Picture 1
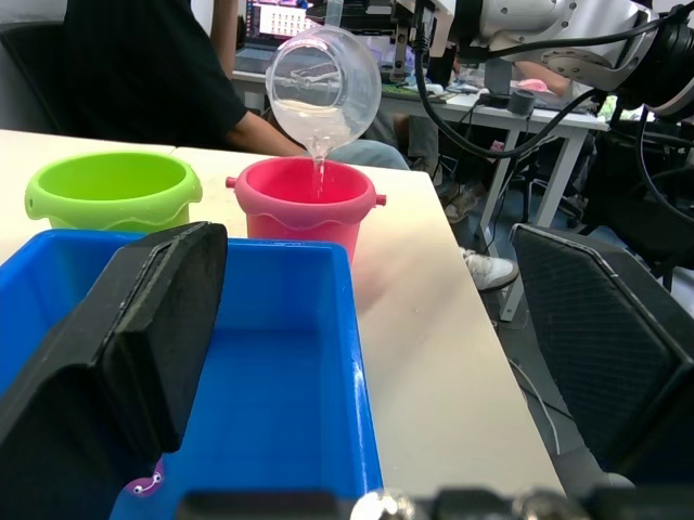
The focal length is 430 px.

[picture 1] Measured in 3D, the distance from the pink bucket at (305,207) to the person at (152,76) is 76.7 cm.
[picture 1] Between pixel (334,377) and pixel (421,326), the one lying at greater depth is pixel (421,326).
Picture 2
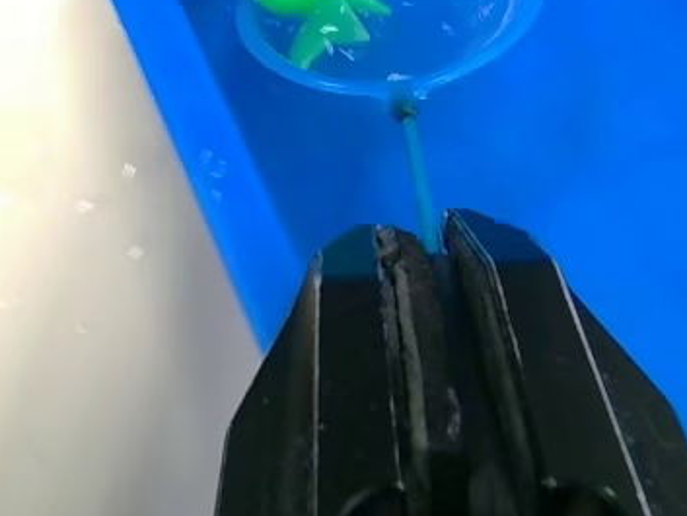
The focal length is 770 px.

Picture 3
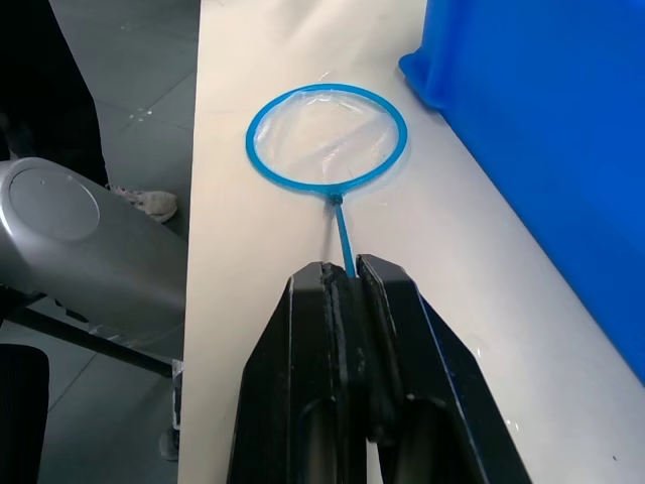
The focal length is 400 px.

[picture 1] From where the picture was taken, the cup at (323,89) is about 35.1 cm away.
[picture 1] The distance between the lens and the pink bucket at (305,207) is 31.6 cm.
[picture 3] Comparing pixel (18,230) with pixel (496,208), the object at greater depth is pixel (18,230).
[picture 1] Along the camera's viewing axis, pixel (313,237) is 32.4 cm out.
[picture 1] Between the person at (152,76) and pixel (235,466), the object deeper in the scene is the person at (152,76).
